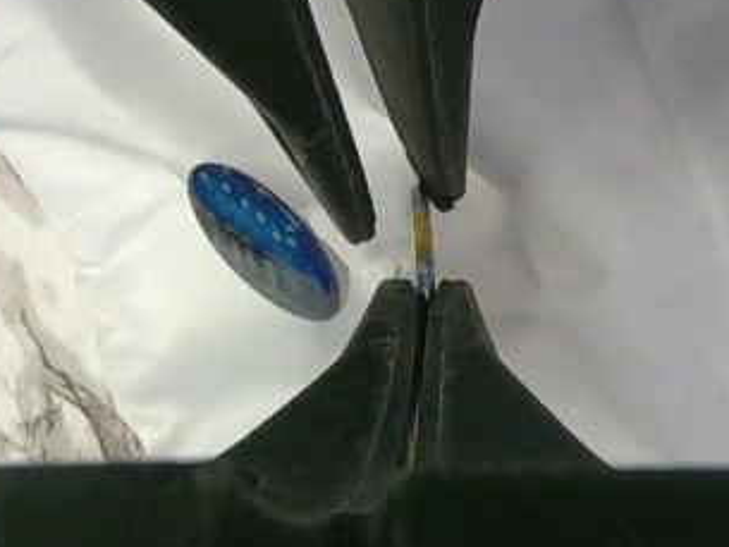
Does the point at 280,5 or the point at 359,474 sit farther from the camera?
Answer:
The point at 280,5.
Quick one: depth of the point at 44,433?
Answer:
309mm.
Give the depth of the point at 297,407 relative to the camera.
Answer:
98mm.
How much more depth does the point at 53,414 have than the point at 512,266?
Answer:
104mm.
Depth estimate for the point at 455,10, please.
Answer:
114mm.
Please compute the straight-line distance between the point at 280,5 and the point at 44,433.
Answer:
238mm.
